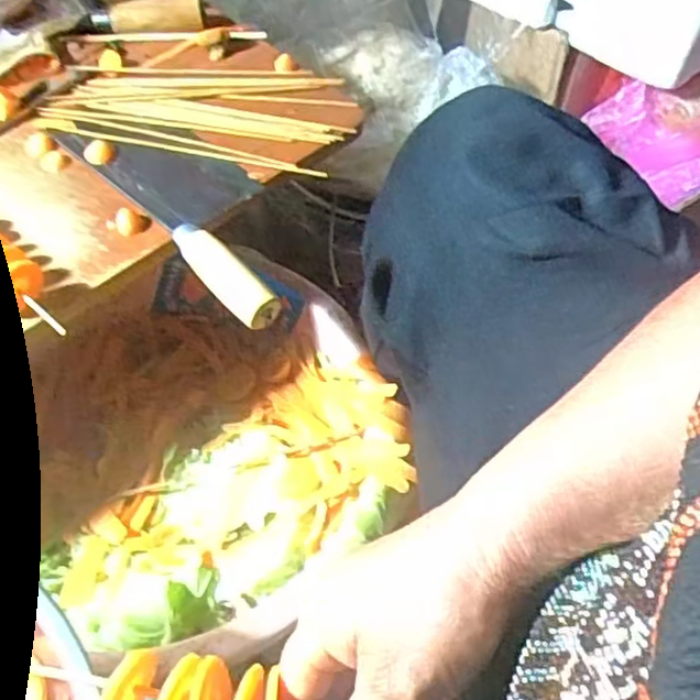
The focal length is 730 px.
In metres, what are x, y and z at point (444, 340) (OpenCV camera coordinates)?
(0.048, -0.005, 0.373)

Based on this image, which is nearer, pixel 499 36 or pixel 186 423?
pixel 186 423

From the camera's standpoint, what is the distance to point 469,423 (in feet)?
1.229

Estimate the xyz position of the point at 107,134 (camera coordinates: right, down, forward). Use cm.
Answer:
(-20.0, -17.7, 59.9)

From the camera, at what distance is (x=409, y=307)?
0.384 m

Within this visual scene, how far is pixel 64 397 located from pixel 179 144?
0.808ft

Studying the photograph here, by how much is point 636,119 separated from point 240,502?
2.129ft

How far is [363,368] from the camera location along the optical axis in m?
0.612

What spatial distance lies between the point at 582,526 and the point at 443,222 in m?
0.160

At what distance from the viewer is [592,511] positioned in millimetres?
265

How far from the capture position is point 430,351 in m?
0.385

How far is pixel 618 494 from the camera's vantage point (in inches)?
10.35

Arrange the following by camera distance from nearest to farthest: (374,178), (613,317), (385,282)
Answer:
1. (613,317)
2. (385,282)
3. (374,178)

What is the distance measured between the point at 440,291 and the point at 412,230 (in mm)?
34

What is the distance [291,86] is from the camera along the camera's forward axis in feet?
2.156

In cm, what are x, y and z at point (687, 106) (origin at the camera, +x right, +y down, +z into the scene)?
(39.1, -28.3, 84.4)

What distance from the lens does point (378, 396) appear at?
0.600 metres

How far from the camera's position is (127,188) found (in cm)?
56.7

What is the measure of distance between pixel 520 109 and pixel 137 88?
0.398 metres

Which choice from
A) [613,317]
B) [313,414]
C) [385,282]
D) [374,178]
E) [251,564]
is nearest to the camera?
[613,317]

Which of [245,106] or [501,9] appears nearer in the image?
[245,106]

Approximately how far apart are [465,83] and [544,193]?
1.939 feet

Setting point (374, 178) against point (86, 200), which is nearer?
point (86, 200)
